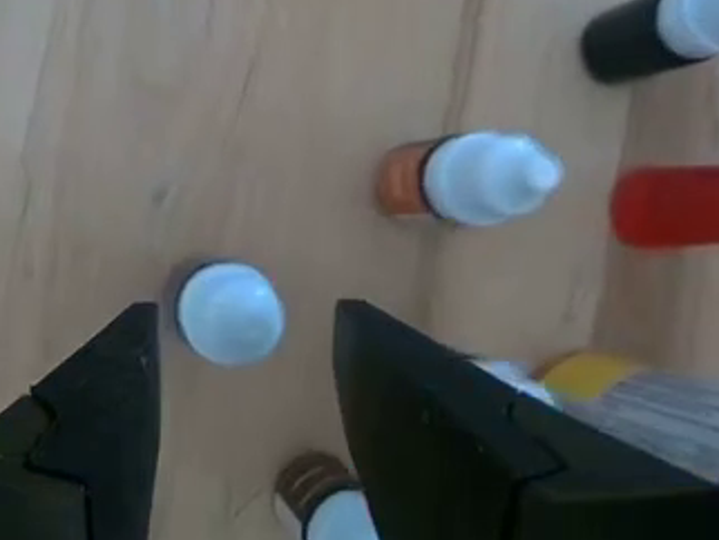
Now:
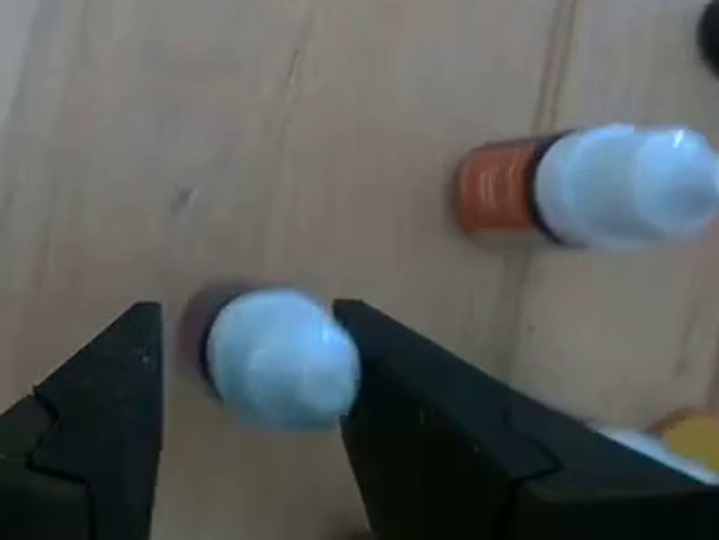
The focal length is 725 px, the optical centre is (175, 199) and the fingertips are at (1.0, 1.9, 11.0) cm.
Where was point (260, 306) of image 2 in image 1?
[212, 274]
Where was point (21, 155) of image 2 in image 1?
[35, 163]
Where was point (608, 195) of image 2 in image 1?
[468, 187]
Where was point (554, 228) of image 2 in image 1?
[439, 211]
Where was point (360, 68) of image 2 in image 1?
[300, 86]
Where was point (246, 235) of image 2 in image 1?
[212, 221]
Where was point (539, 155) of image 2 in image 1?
[427, 156]
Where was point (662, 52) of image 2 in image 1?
[553, 61]
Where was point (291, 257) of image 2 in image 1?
[247, 237]
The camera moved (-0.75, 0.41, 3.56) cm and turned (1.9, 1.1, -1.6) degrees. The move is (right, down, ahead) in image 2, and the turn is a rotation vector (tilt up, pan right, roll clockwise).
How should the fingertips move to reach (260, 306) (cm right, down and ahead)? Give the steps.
Same point in image 1: (212, 274)
Lens distortion: small
With the camera's turn undone = (212, 274) rotated by (-1.9, -1.1, 1.6) degrees = (196, 299)
Parallax in x = 196 - 260 = -64 px
Pixels from centre = 196 - 175 = 21 px
Depth = (focal length * move right - pixels from centre * move ahead) / parallax = (725 * (-0.75) - 21 * 3.56) / (-64) = (-543.75 - 74.76) / (-64) = -618.51 / (-64) = 9.7 cm
Right of the camera = (x - centre x) * depth / focal length = (260 - 175) * 9.7 / 725 = 1.1 cm
Down from the camera = (y - centre y) * depth / focal length = (306 - 199) * 9.7 / 725 = 1.4 cm
Offset = (right, down, depth) - fingertips = (1.1, 1.4, 9.7) - (1.0, 1.9, 11.0) = (0.1, -0.5, -1.3) cm
Is that point where the fingertips would close? yes
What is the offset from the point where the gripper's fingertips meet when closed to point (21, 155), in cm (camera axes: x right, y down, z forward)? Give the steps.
Same point in image 1: (35, 163)
Lens distortion: small
With the camera's turn undone = (35, 163) rotated by (-1.9, -1.1, 1.6) degrees = (21, 183)
Parallax in y = 183 - 155 = 28 px
Pixels from centre = 183 - 199 = -16 px
Depth = (focal length * move down - pixels from centre * move ahead) / parallax = (725 * 0.41 - (-16) * 3.56) / 28 = (297.25 - (-56.96)) / 28 = 354.21 / 28 = 12.7 cm
Right of the camera = (x - centre x) * depth / focal length = (21 - 175) * 12.7 / 725 = -2.7 cm
Down from the camera = (y - centre y) * depth / focal length = (155 - 199) * 12.7 / 725 = -0.8 cm
Offset = (right, down, depth) - fingertips = (-2.7, -0.8, 12.7) - (1.0, 1.9, 11.0) = (-3.7, -2.7, 1.7) cm
Is that point where the fingertips would close? no
